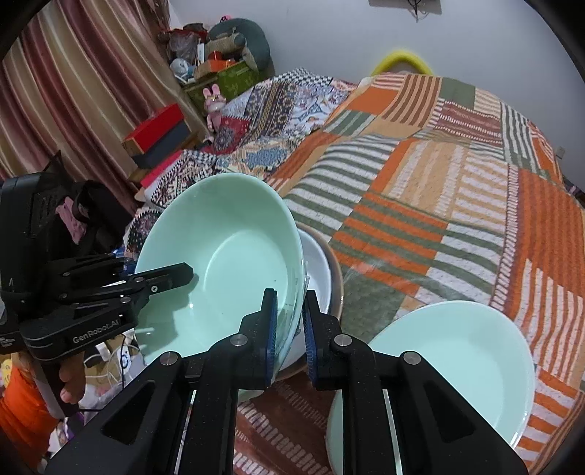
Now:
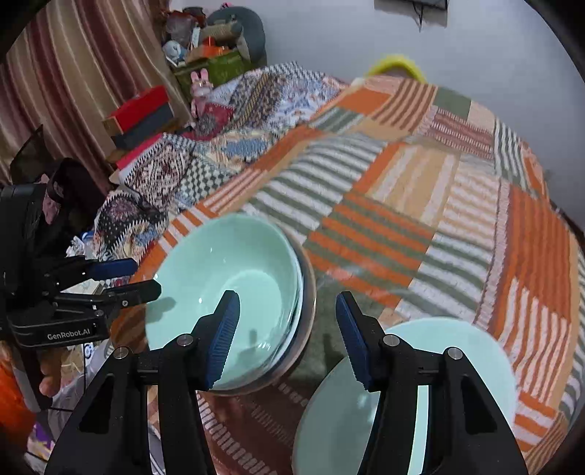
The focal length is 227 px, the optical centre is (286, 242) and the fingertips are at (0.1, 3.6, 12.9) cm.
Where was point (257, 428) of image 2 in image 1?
[293, 414]
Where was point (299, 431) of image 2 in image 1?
[331, 418]
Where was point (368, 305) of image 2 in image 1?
[390, 294]
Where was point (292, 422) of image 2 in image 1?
[325, 406]
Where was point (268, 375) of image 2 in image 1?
[299, 362]
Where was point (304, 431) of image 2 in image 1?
[334, 419]
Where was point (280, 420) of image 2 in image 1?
[315, 405]
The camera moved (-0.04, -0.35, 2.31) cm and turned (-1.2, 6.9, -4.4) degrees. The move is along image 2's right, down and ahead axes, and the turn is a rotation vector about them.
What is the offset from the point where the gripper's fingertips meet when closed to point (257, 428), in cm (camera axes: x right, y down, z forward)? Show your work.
Match in image 1: (293, 414)
Lens distortion: too large to triangulate
Estimated depth ≈ 13.6 cm
Right of the camera ≈ -2.3 cm
Down from the camera ≈ 15.1 cm
From the fingertips = (right, down, depth) − fingertips = (-2.3, 15.1, 13.6) − (0.1, 3.6, 12.9) = (-2.4, 11.5, 0.7) cm
Between the fingers? no
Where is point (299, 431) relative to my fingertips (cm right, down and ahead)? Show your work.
Match in image 1: (331, 418)
Lens distortion: too large to triangulate
Estimated depth ≈ 11.2 cm
Right of the camera ≈ 0.9 cm
Down from the camera ≈ 12.7 cm
From the fingertips = (right, down, depth) − fingertips = (0.9, 12.7, 11.2) − (0.1, 3.6, 12.9) = (0.8, 9.1, -1.7) cm
Between the fingers? no
